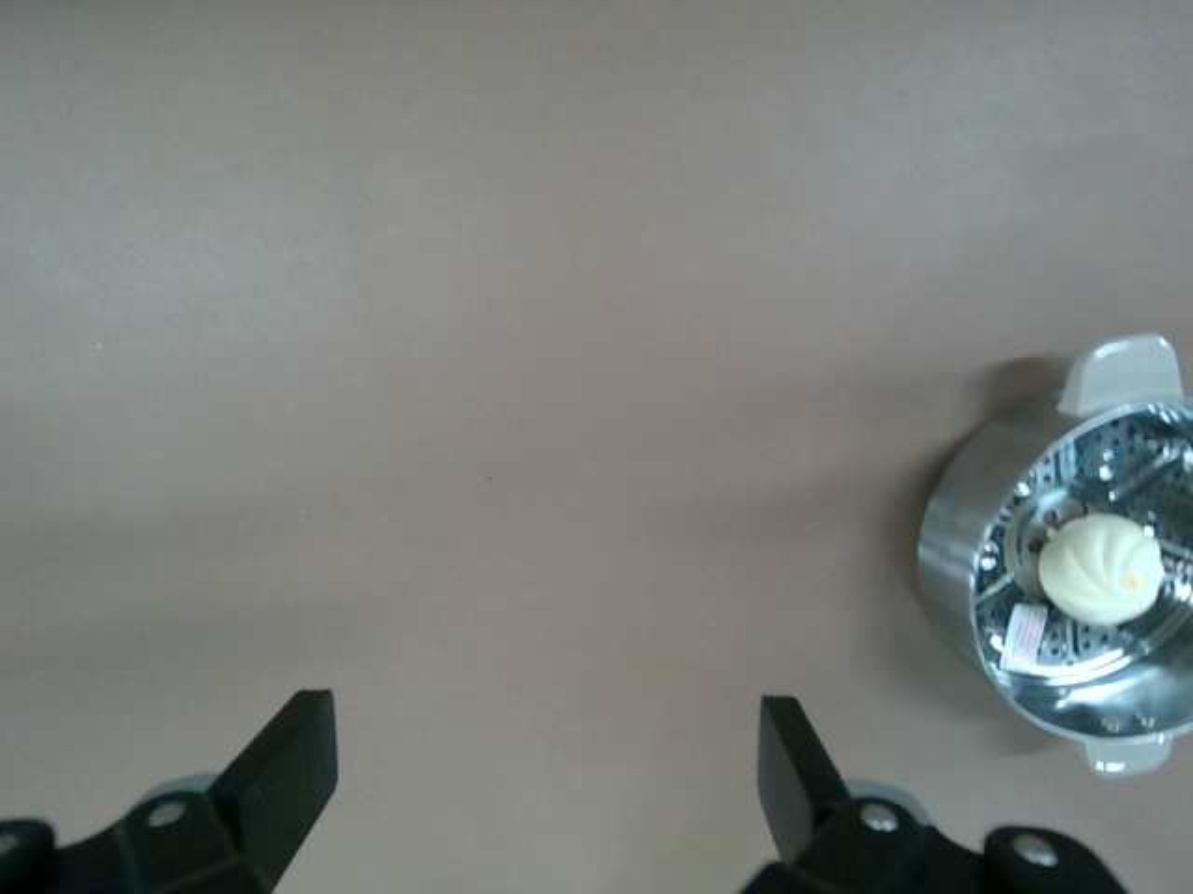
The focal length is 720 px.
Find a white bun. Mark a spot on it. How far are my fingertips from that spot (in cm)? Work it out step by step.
Where the fingertips would meet: at (553, 712), depth ~ 16.4 cm
White bun: at (1097, 565), depth ~ 50.4 cm
Ahead = object depth - fingertip depth = 50.4 - 16.4 = 34.0 cm
Right of the fingertips ~ 36.1 cm
Down from the fingertips ~ 2.2 cm
Total distance = sqrt(ahead**2 + right**2 + down**2) = sqrt(34.0**2 + 36.1**2 + 2.2**2) = 49.6 cm
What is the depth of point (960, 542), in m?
0.485
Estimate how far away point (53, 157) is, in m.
0.456
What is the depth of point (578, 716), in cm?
55.8
